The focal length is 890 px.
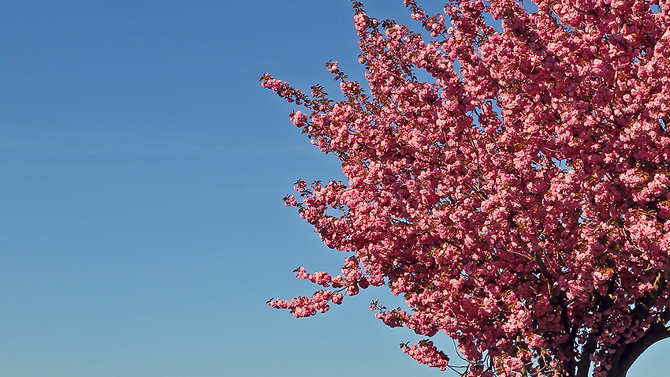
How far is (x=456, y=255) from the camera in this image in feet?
41.4

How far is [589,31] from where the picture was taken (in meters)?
11.5

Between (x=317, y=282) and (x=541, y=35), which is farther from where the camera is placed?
(x=317, y=282)

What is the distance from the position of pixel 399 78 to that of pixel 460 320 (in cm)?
370

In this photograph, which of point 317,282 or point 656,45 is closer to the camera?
point 656,45

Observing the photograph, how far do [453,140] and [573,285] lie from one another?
263 centimetres

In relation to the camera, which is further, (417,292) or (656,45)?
(417,292)

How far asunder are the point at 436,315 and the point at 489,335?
33.8 inches

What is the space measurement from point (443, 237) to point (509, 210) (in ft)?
4.19

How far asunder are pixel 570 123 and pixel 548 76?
0.83m

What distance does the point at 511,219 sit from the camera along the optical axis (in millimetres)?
12171

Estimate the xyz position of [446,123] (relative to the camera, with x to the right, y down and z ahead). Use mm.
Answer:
(1592, -922, 12586)

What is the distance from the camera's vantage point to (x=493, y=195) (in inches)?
464

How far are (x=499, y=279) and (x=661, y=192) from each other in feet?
8.76

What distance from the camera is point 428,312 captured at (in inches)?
516

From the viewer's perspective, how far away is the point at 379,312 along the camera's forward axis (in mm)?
14045

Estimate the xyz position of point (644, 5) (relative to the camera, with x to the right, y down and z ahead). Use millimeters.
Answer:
(4158, -2474, 11646)

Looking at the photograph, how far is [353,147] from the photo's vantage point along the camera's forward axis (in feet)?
45.5

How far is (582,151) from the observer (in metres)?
11.7

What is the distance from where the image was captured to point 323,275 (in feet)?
47.6

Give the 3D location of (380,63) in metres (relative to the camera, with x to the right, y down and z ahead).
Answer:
(0.70, -1.87, 13.48)
